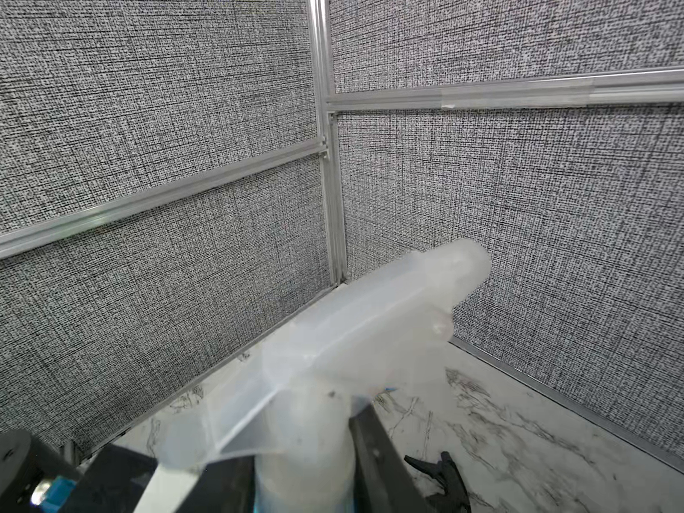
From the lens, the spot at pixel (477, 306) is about 64.8 cm away.
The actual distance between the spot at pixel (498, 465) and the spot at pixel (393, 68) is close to 66.5 cm.
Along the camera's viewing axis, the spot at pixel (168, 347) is 60.3 cm out.
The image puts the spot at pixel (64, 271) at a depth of 43.3 cm.
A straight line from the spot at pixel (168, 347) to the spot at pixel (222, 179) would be 37.0 cm long.
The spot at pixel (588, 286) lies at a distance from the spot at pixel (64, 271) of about 85.5 cm.
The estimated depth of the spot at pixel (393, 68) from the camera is 57.4 cm.
